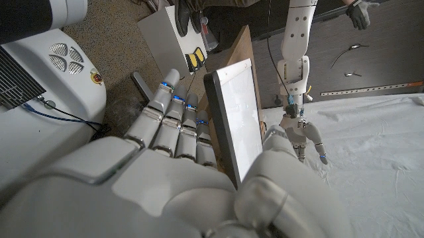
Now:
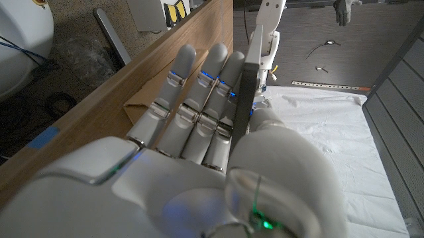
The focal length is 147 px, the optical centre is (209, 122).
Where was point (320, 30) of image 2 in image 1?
[340, 37]
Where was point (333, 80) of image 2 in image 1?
[370, 83]
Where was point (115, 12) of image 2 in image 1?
[146, 71]
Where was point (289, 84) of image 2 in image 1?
[320, 98]
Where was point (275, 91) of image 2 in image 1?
[308, 108]
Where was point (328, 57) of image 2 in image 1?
[356, 61]
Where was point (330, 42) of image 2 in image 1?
[354, 46]
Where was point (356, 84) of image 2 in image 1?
[402, 81]
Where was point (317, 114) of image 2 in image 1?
[368, 125]
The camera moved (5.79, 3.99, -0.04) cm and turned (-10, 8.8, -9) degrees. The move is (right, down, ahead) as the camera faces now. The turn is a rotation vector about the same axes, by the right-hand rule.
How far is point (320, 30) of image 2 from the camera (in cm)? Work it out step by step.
Same point in image 1: (340, 37)
Lens distortion: small, but non-square pixels can throw off triangulation
Depth ~ 157.7 cm
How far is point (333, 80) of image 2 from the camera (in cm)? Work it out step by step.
Same point in image 1: (370, 83)
Lens distortion: small
Corrected for the turn = (370, 83) rotated by (10, -8.8, 9) degrees = (338, 84)
Shift in x = 338 - 333 = 5 px, too small to triangulate
Depth ~ 186.6 cm
